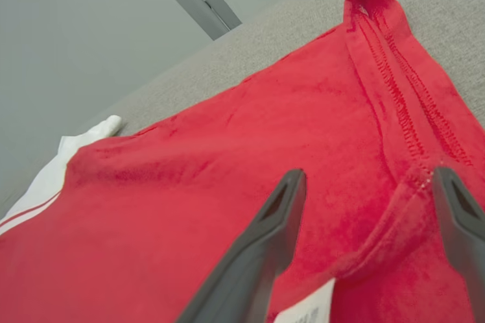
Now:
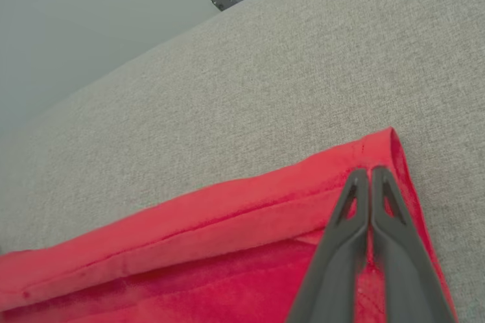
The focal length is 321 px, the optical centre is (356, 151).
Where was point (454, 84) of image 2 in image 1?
out of view
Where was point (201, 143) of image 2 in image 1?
[217, 85]
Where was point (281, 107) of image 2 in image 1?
[287, 43]
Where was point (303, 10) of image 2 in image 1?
out of view
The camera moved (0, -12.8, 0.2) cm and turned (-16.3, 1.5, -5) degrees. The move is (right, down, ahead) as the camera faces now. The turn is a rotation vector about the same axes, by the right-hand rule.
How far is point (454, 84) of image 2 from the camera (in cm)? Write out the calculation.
Same point in image 1: out of view, so can't triangulate
Depth by eye ≈ 17.9 cm
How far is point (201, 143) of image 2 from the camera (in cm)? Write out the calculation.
Same point in image 1: (217, 85)
Lens distortion: small
Without the rotation = (217, 85) rotated by (16.3, -1.5, 5) degrees = (201, -35)
Parallax in y = -35 − 143 = -178 px
Pixels from centre = -35 − 151 = -186 px
Depth = (focal length × move down − pixels from centre × move ahead) ÷ parallax = (321 × (-12.8) − (-186) × 0.2) ÷ (-178) = (-4108.8 − (-37.2)) ÷ (-178) = -4071.6 ÷ (-178) = 22.9 cm
